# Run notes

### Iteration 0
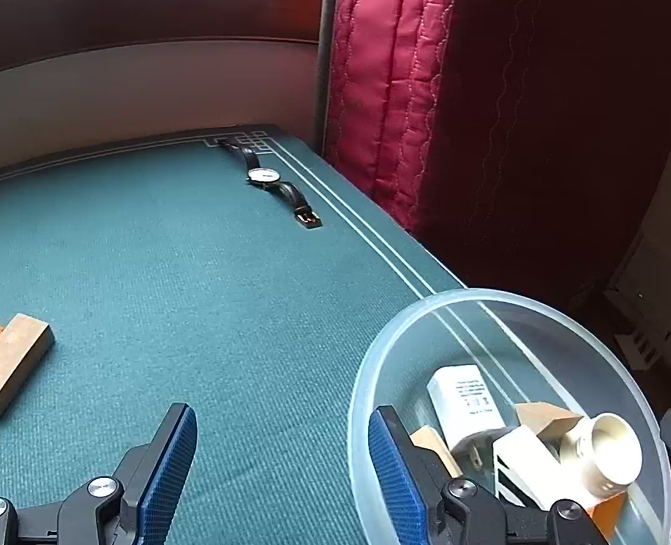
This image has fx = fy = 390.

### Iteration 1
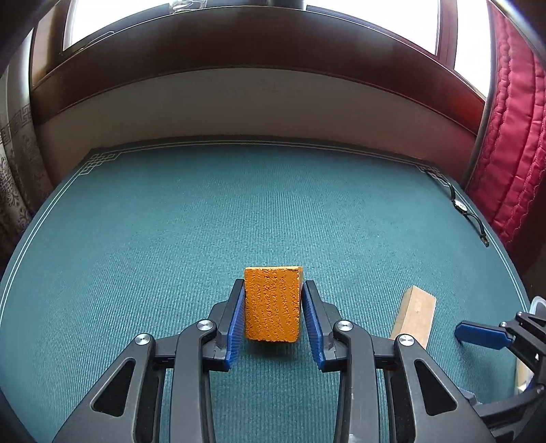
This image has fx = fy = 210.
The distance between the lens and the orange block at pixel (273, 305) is 4.2 in.
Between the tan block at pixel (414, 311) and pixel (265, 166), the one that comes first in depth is the tan block at pixel (414, 311).
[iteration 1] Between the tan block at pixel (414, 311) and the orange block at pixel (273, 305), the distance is 4.0 in.
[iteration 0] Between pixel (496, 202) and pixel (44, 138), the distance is 20.0 in.
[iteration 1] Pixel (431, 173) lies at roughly 12.5 in from the camera.
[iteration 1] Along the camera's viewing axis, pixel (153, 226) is 6.7 in out.
